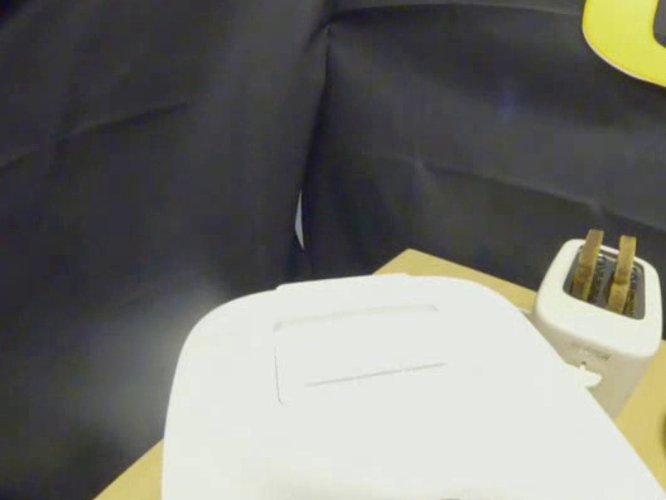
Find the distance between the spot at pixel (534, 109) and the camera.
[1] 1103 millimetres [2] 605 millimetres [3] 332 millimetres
[2] 605 millimetres
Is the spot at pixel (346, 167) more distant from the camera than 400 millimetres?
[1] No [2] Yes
[2] Yes
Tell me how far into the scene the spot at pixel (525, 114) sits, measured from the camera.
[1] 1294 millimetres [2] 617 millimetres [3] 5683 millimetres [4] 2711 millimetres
[2] 617 millimetres
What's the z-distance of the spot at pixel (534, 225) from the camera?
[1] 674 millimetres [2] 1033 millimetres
[1] 674 millimetres
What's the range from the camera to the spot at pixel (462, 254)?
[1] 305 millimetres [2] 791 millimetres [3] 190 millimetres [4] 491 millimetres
[2] 791 millimetres
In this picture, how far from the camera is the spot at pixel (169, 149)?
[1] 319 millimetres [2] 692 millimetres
[2] 692 millimetres
